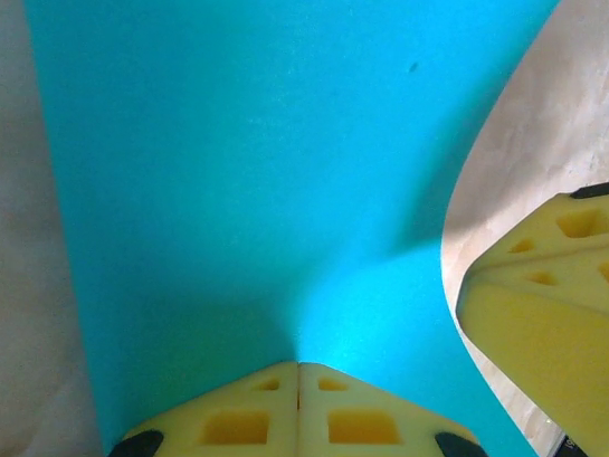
Question: What is the true 3D distance from pixel (535, 201) to pixel (197, 108)?
Answer: 155 millimetres

Question: Find the paper. Give the pixel, then the depth in mm.
Answer: (257, 154), 72 millimetres

Question: Taking depth into account, what's the distance between pixel (285, 351) and pixel (124, 417)?
Answer: 32 millimetres

